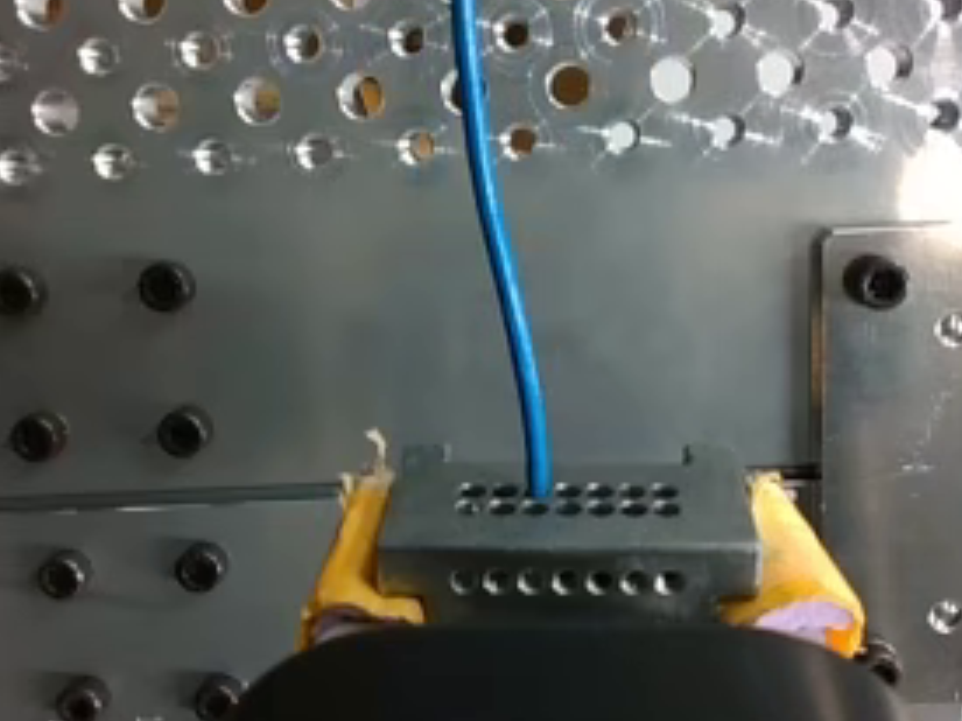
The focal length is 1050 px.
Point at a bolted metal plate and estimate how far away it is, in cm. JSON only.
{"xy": [946, 449], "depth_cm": 21.1}
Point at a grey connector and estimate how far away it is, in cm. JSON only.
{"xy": [564, 512], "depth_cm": 11.7}
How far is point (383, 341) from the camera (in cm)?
21.5
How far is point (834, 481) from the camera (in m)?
0.214
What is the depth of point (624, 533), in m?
0.112
